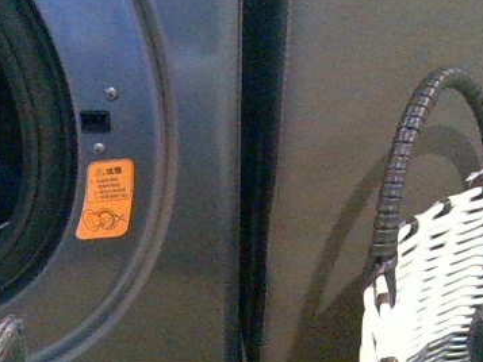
the basket near x=449, y=299 approach-axis distance ahead of gripper (cm) = 19.7
the machine near x=164, y=212 lateral offset relative to the gripper (cm; count left as positive) = 2.5
hand lateral shift for the basket near x=449, y=299 (cm; positive means left) = -16.2
L/R of the dark handle near x=410, y=130 w.r.t. gripper = right
forward reach from fingertips to the dark handle near x=410, y=130 (cm) = 15.1
